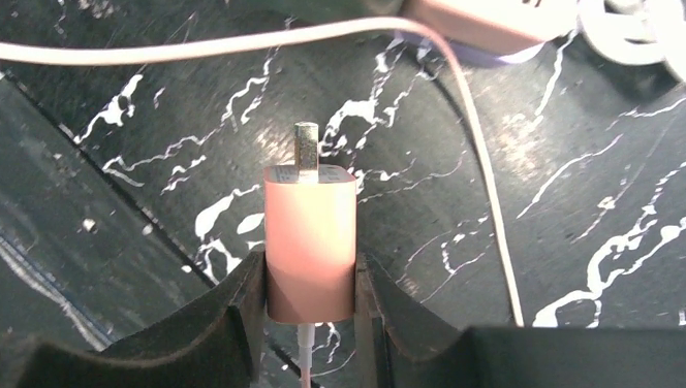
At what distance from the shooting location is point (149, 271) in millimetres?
220

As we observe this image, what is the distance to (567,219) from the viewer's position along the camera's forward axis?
7.94 inches

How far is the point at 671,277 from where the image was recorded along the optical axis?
20.5cm

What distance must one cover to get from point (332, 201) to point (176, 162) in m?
0.108

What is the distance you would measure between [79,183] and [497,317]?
211 millimetres

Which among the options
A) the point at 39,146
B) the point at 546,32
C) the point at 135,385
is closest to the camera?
the point at 135,385

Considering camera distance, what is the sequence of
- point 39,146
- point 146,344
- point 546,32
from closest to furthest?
point 146,344 → point 546,32 → point 39,146

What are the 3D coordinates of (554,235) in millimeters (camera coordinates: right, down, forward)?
(96, 19, 204)

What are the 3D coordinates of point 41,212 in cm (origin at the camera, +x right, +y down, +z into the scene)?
(-14.8, 0.9, 21.6)

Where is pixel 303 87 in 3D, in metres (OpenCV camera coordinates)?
(-0.017, -0.046, 0.194)

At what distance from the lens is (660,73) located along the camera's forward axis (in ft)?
0.610

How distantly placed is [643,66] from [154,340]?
20.6 centimetres

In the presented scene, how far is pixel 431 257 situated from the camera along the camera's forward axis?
0.685 feet

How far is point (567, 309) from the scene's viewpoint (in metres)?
0.211

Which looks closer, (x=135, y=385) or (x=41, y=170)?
(x=135, y=385)

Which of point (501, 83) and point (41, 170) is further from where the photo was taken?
point (41, 170)

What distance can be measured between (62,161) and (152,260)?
0.063m

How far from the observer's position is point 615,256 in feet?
0.671

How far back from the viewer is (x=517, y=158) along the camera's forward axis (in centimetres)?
19.6

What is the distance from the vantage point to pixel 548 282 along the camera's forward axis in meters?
0.209

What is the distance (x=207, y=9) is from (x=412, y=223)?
128mm

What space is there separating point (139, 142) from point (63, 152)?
0.040 m

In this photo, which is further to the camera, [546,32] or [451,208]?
[451,208]
